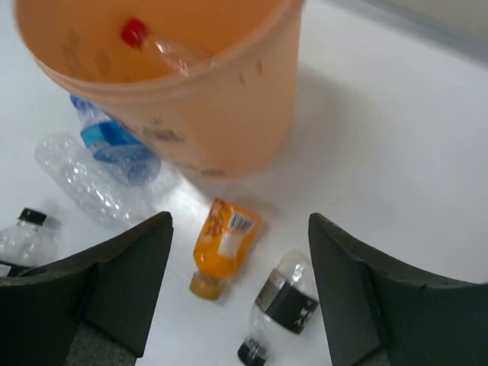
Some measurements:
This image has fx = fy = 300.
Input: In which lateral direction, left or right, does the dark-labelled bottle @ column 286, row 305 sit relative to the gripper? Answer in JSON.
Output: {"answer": "right"}
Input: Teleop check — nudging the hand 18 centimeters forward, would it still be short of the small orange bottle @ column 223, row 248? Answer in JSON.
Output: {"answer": false}
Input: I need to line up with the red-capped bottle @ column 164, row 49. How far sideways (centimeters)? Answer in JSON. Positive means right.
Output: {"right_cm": -10}
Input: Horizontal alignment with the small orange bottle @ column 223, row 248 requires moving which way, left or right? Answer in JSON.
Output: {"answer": "left"}
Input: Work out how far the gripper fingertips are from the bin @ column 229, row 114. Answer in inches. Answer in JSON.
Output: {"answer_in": 5}
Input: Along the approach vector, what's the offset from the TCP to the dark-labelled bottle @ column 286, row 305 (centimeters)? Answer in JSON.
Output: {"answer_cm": 2}
